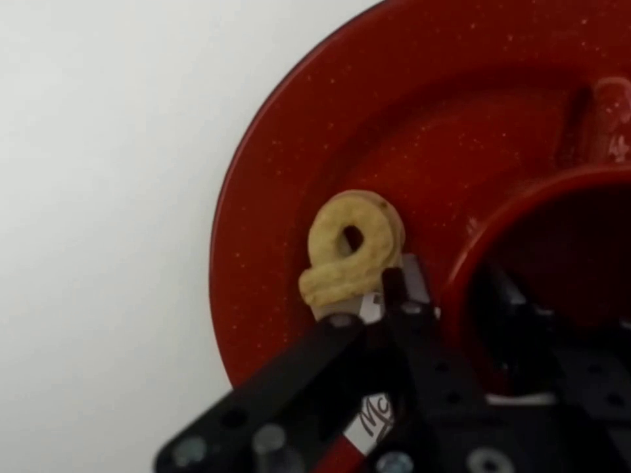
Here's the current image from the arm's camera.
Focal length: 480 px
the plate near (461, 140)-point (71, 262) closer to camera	the plate near (461, 140)
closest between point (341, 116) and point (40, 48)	point (341, 116)
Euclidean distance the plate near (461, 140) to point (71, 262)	7.9 in
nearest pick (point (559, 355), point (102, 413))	point (559, 355)
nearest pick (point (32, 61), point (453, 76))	point (453, 76)
